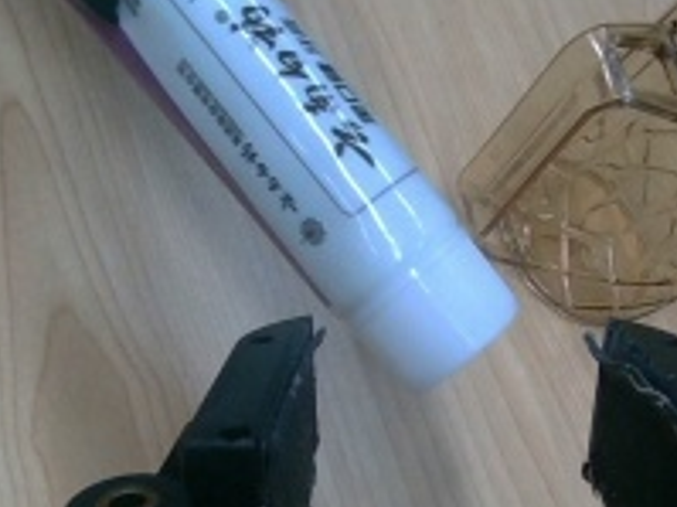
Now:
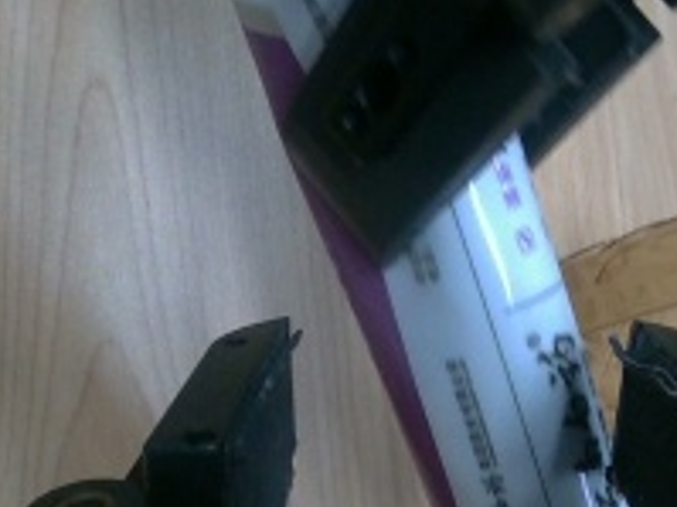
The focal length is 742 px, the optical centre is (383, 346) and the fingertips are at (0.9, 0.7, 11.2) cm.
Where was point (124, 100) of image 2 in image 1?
[38, 111]
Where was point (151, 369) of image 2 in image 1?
[108, 332]
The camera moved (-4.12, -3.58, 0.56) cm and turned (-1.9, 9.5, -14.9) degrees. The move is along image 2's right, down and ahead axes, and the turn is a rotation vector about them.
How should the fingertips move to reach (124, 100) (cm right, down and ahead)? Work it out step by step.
Match in image 1: (38, 111)
Lens distortion: small
Corrected for the turn = (38, 111) rotated by (1.9, -9.5, 14.9) degrees = (-44, -46)
Shift in x = -44 − 124 = -168 px
Pixels from centre = -44 − 383 = -427 px
Depth = (focal length × move right − pixels from centre × move ahead) ÷ shift = (742 × (-4.12) − (-427) × 0.56) ÷ (-168) = (-3057.04 − (-239.12)) ÷ (-168) = -2817.92 ÷ (-168) = 16.8 cm
Right of the camera = (x − centre x) × depth ÷ focal length = (124 − 383) × 16.8 ÷ 742 = -5.9 cm
Down from the camera = (y − centre y) × depth ÷ focal length = (100 − 346) × 16.8 ÷ 742 = -5.6 cm
Offset = (right, down, depth) − fingertips = (-5.9, -5.6, 16.8) − (0.9, 0.7, 11.2) = (-6.8, -6.3, 5.6) cm
Between the fingers? no
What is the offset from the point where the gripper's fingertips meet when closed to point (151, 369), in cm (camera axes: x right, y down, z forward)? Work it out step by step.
Match in image 1: (108, 332)
Lens distortion: small
Corrected for the turn = (108, 332) rotated by (1.9, -9.5, 14.9) degrees = (-24, 213)
Shift in x = -24 − 151 = -175 px
Pixels from centre = -24 − 383 = -407 px
Depth = (focal length × move right − pixels from centre × move ahead) ÷ shift = (742 × (-4.12) − (-407) × 0.56) ÷ (-175) = (-3057.04 − (-227.92)) ÷ (-175) = -2829.12 ÷ (-175) = 16.2 cm
Right of the camera = (x − centre x) × depth ÷ focal length = (151 − 383) × 16.2 ÷ 742 = -5.1 cm
Down from the camera = (y − centre y) × depth ÷ focal length = (369 − 346) × 16.2 ÷ 742 = 0.5 cm
Offset = (right, down, depth) − fingertips = (-5.1, 0.5, 16.2) − (0.9, 0.7, 11.2) = (-6.0, -0.2, 5.0) cm
Between the fingers? no
